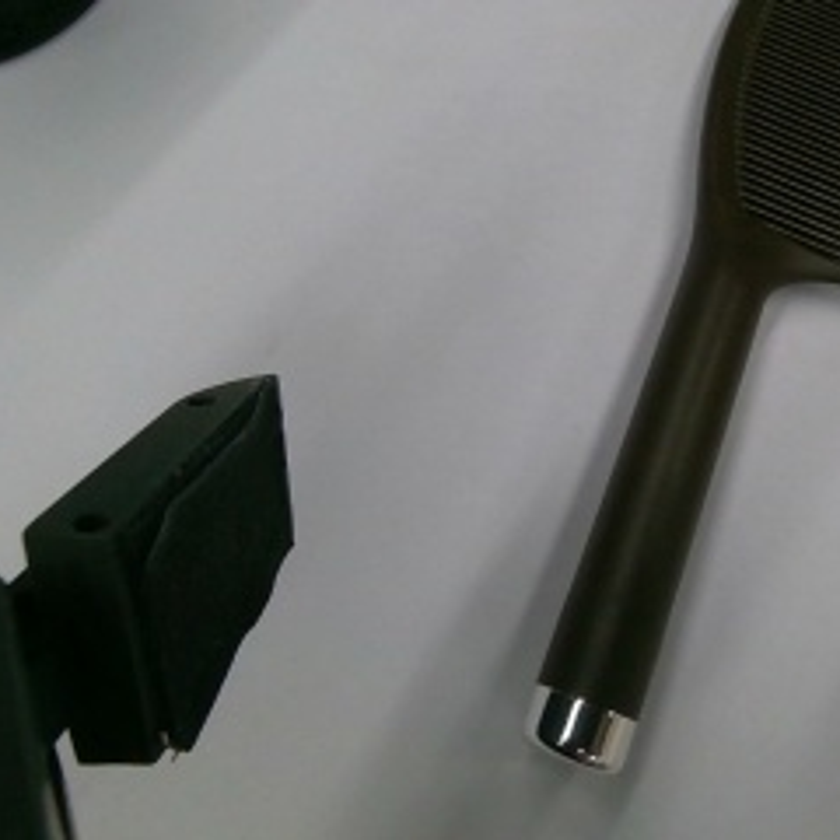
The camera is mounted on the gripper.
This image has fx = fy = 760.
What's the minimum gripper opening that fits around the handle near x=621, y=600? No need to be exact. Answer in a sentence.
It's about 2 cm across.
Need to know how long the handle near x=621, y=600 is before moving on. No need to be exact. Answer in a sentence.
I'd guess 10 cm.
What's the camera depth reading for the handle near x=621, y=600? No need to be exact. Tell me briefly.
13 cm.
